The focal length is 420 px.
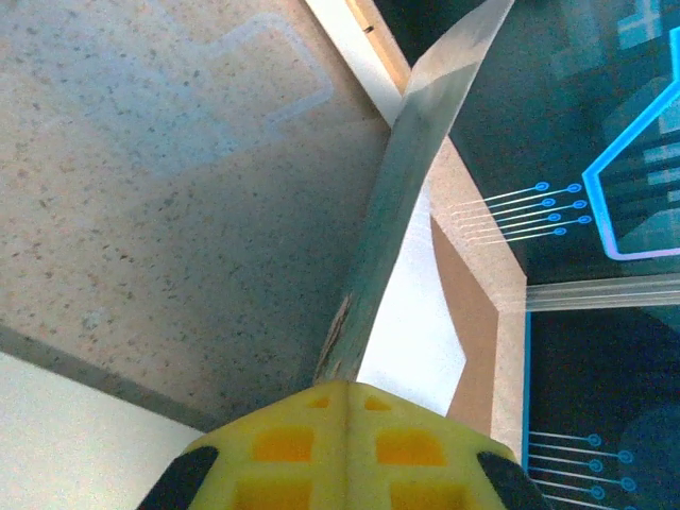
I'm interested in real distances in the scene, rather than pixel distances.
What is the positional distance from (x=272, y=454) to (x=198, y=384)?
0.165 meters

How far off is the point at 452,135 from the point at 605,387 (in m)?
0.486

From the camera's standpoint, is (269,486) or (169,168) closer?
(269,486)

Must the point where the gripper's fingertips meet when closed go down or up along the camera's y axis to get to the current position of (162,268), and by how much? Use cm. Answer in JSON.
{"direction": "up", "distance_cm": 2.7}

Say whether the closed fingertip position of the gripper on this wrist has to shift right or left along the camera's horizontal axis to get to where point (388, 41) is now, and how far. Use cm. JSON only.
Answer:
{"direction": "right", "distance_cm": 5.0}

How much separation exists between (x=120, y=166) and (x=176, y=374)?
0.356 feet

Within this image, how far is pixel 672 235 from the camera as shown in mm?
617

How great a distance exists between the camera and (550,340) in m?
0.764

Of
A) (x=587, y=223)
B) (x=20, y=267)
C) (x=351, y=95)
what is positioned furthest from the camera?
(x=587, y=223)

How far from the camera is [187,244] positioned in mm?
227

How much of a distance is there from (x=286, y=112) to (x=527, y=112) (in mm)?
349

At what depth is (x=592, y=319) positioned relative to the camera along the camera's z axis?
2.433 ft

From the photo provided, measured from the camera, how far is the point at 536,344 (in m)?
0.776

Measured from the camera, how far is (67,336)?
0.575 ft

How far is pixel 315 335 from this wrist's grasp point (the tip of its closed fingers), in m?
0.208

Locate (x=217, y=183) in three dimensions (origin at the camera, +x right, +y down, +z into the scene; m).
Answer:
(-0.074, -0.043, 0.248)

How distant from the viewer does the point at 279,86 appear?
0.999 feet

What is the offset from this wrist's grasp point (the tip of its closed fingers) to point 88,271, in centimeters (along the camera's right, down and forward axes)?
(-11.5, -2.7, 9.2)

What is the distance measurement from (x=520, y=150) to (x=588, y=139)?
0.265 ft

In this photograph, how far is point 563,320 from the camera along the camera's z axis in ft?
2.528

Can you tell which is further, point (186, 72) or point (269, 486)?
point (186, 72)

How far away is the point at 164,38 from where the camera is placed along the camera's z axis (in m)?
0.233

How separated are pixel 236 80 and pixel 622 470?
728 millimetres

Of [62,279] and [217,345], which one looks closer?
[62,279]

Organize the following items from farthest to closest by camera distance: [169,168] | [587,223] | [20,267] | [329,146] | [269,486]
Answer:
[587,223]
[329,146]
[169,168]
[20,267]
[269,486]

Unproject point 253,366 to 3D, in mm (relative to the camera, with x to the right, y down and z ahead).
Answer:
(-53, 68, 251)

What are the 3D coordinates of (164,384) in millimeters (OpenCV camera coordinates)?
(-88, 65, 206)
